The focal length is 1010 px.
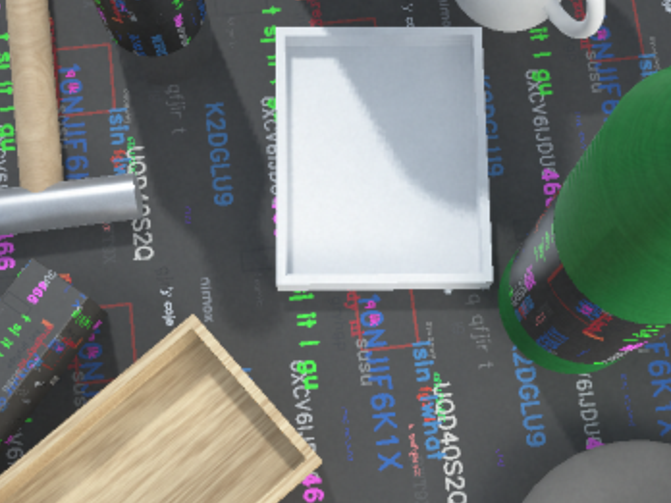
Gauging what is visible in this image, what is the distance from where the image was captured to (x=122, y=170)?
62.3 centimetres

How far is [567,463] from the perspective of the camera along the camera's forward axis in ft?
1.833

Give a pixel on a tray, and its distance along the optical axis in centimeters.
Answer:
(139, 490), 57.1 centimeters

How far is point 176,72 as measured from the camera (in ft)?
2.046

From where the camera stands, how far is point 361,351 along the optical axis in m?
0.595

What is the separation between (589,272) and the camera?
0.423 metres

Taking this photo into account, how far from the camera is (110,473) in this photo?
57.3cm

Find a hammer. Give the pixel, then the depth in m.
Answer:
(31,60), 0.614 m

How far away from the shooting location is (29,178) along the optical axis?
595mm

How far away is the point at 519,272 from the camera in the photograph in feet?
1.751
